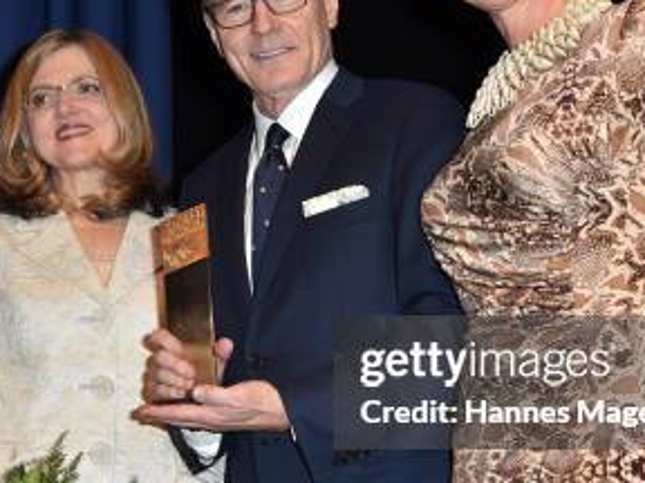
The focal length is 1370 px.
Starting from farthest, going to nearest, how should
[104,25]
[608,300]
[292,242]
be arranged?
[104,25] > [292,242] > [608,300]

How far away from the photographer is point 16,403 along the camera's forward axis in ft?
7.45

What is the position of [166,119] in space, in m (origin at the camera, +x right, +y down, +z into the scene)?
(-0.42, -0.33, 3.67)

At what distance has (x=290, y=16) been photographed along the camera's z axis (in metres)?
2.22

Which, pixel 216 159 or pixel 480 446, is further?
pixel 216 159

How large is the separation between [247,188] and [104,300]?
1.14 feet

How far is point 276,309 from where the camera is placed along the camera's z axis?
2.01 metres

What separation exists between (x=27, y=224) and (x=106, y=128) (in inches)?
9.0

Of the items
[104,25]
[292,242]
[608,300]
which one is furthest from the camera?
[104,25]

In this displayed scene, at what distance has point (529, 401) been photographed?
5.86ft

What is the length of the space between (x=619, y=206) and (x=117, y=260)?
3.29ft

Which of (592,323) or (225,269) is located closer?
(592,323)

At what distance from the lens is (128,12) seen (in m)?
3.79

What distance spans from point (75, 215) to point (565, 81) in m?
1.04

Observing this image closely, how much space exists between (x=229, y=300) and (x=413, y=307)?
0.29 meters

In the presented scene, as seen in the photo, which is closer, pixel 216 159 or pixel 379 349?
pixel 379 349

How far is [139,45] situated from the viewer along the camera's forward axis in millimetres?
3723

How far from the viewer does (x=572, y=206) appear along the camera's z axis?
1782 mm

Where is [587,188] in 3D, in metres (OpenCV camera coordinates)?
(0.33, -0.07, 1.77)

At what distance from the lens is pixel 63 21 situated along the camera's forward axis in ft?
12.4

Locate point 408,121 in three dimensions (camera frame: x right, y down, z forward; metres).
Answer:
(0.13, -0.18, 2.11)

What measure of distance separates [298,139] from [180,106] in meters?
1.63

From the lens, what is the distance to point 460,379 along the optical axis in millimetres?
1910
